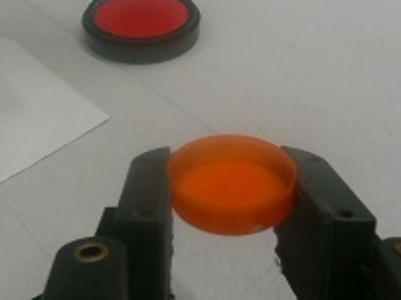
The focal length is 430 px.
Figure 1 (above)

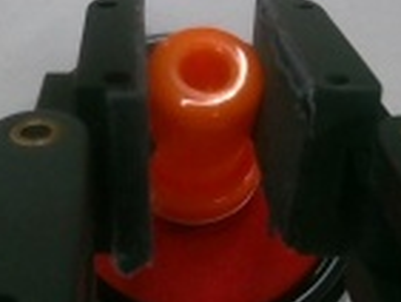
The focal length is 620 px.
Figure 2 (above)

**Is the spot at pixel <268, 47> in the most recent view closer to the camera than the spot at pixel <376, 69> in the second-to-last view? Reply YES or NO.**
YES.

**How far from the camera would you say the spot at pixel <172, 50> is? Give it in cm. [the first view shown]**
23.8cm.

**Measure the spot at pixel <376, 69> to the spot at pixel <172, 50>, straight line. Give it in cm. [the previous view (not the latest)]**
11.3cm.

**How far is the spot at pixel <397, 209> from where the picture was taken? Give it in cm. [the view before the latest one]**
17.3cm.

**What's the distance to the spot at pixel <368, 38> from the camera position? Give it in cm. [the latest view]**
15.8cm.

